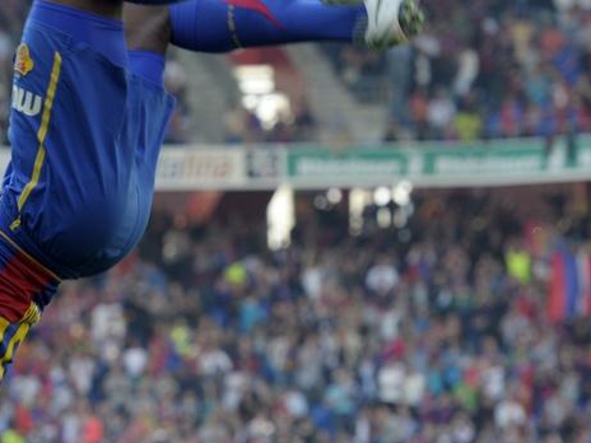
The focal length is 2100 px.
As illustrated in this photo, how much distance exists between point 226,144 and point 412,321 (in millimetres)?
4251

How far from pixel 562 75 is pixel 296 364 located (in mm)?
7015

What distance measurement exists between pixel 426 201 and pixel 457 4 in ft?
11.9

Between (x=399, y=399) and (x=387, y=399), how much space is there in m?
0.18

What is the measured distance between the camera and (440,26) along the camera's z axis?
120ft

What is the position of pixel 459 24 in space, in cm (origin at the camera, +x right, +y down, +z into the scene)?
(282, -339, 3649)

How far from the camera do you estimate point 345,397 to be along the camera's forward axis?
107 feet

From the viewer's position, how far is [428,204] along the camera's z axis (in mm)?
35851

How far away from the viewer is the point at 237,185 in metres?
34.1

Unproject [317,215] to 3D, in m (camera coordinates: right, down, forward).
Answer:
(0.37, -0.10, 35.45)

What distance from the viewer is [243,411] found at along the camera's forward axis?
3213cm

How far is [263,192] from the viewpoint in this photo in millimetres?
35830

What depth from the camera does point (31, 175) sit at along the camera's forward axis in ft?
26.8

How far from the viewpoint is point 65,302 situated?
33.4 metres

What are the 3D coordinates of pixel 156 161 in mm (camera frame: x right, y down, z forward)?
(-570, -247, 8568)

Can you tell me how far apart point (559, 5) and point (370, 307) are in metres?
6.61

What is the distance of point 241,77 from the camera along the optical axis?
122 ft

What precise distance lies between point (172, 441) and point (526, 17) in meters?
10.3
